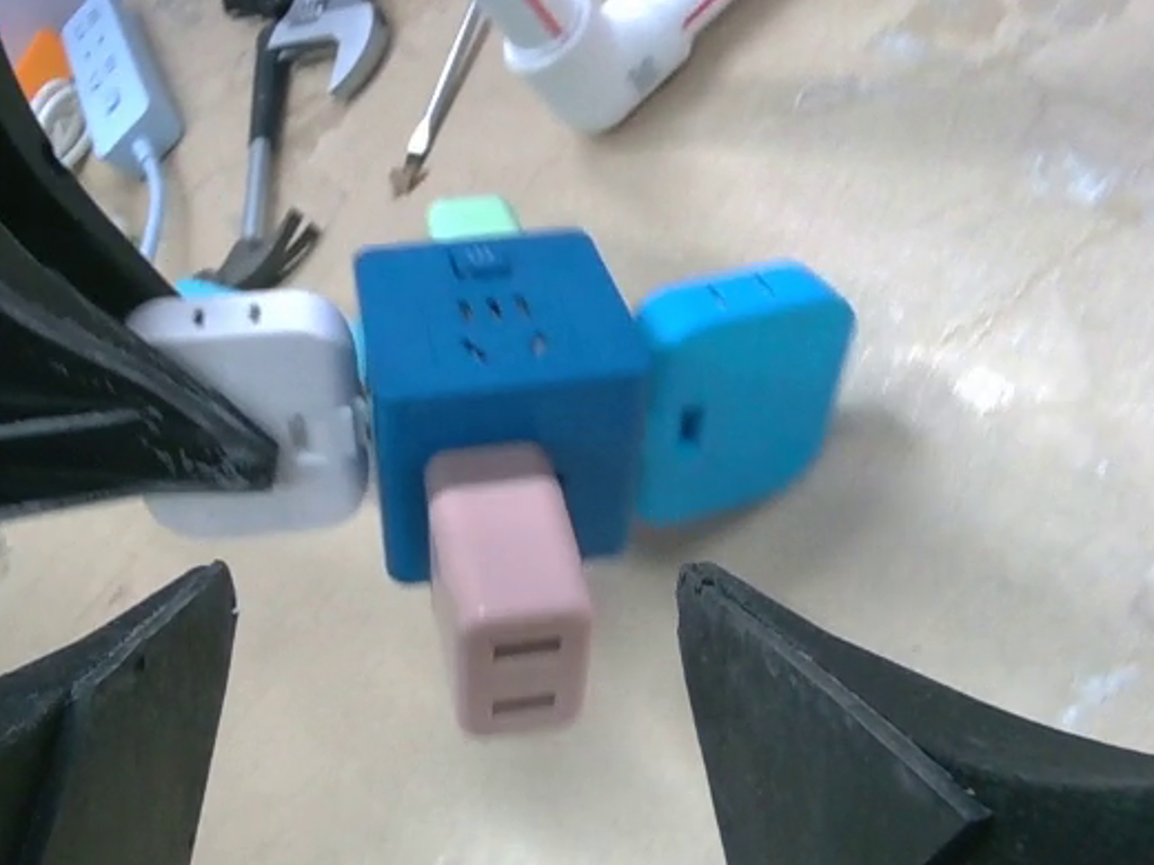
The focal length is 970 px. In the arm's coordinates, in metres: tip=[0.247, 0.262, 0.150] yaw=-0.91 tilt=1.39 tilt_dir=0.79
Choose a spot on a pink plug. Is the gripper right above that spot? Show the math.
Pink plug: pixel (511, 602)
Where the gripper would land: (559, 639)
Gap right in the image ≈ -0.006 m
Gap up in the image ≈ 0.007 m
Image right, in the arm's axes = (cos(yaw), sin(yaw)) = (cos(-0.91), sin(-0.91)) = (0.614, -0.790)
Image up, in the arm's axes = (-sin(yaw), cos(yaw)) = (0.790, 0.614)
Move = gap right × image right + gap up × image up = -0.006 × (0.614, -0.790) + 0.007 × (0.790, 0.614) = (0.002, 0.009) m
New position = tip + move = (0.247, 0.262) + (0.002, 0.009) = (0.249, 0.271) m
Distance to move = √(0.002² + 0.009²) = 0.009 m
Lined up (within 0.02 m)? 0.009 < 0.02, so yes
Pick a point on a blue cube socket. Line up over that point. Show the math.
Blue cube socket: pixel (507, 342)
Where the gripper would land: (559, 639)
Gap right in the image ≈ -0.005 m
Gap up in the image ≈ 0.063 m
Image right, in the arm's axes = (cos(yaw), sin(yaw)) = (cos(-0.91), sin(-0.91)) = (0.614, -0.790)
Image up, in the arm's axes = (-sin(yaw), cos(yaw)) = (0.790, 0.614)
Move = gap right × image right + gap up × image up = -0.005 × (0.614, -0.790) + 0.063 × (0.790, 0.614) = (0.047, 0.043) m
New position = tip + move = (0.247, 0.262) + (0.047, 0.043) = (0.294, 0.305) m
Distance to move = √(0.047² + 0.043²) = 0.064 m
Lined up before moving (within 0.02 m)? 0.064 ≥ 0.02, so no
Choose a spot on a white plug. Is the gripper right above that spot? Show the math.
White plug: pixel (265, 342)
Where the gripper would land: (559, 639)
Gap right in the image ≈ -0.054 m
Gap up in the image ≈ 0.070 m
Image right, in the arm's axes = (cos(yaw), sin(yaw)) = (cos(-0.91), sin(-0.91)) = (0.614, -0.790)
Image up, in the arm's axes = (-sin(yaw), cos(yaw)) = (0.790, 0.614)
Move = gap right × image right + gap up × image up = -0.054 × (0.614, -0.790) + 0.070 × (0.790, 0.614) = (0.022, 0.086) m
New position = tip + move = (0.247, 0.262) + (0.022, 0.086) = (0.269, 0.348) m
Distance to move = √(0.022² + 0.086²) = 0.089 m
Lined up (within 0.02 m)? 0.089 ≥ 0.02, so no
